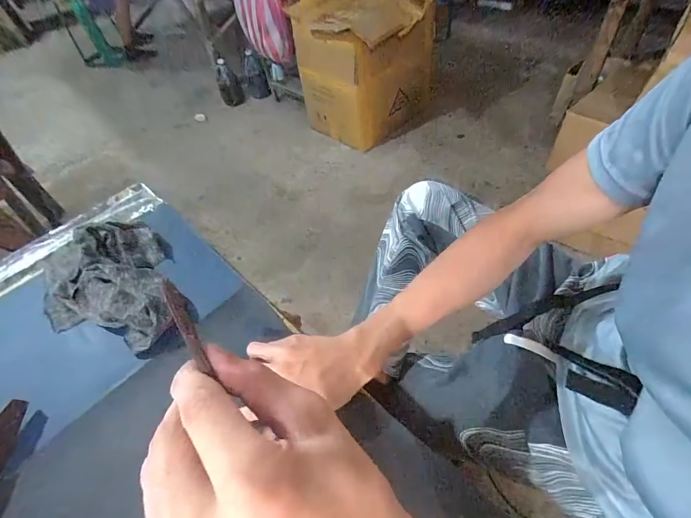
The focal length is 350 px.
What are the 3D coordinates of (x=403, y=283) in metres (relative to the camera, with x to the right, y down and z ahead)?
(0.106, 0.043, 0.621)

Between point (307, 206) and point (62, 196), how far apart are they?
1.47 meters

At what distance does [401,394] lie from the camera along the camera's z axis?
55.3 centimetres

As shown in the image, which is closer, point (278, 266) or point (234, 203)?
point (278, 266)

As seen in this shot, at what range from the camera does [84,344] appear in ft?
1.54

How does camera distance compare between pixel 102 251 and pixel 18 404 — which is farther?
pixel 102 251

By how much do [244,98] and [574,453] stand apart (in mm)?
2689

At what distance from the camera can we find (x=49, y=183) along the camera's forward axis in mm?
2010

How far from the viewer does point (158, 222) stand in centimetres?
58.3

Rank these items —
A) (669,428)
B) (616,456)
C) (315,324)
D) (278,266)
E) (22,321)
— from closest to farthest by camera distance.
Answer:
1. (669,428)
2. (616,456)
3. (22,321)
4. (315,324)
5. (278,266)

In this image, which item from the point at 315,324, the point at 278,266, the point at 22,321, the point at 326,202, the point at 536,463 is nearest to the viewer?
the point at 536,463

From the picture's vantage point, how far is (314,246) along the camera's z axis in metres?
1.58

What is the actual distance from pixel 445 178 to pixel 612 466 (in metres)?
1.78

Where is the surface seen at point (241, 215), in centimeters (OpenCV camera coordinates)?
(-50.2, -21.4, 171.3)

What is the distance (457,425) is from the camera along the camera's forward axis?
488 millimetres

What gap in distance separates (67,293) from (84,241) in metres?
0.08

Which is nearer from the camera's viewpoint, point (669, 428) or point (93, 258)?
point (669, 428)

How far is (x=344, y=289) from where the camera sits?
58.16 inches

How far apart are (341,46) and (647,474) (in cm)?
169.7

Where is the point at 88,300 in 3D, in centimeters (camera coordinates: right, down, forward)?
(-34.7, 5.6, 48.7)

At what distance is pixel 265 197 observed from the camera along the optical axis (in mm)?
1746

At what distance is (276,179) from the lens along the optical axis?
71.43 inches

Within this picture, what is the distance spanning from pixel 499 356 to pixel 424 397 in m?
0.13
